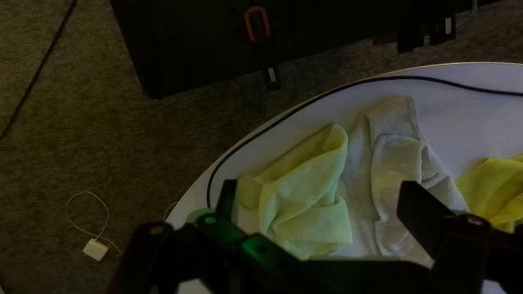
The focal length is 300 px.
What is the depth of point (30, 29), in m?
1.22
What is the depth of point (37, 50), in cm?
124.0
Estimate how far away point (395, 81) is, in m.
0.51
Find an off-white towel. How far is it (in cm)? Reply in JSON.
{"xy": [396, 171], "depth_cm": 53.2}
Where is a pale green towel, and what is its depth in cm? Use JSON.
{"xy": [304, 202], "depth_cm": 54.9}
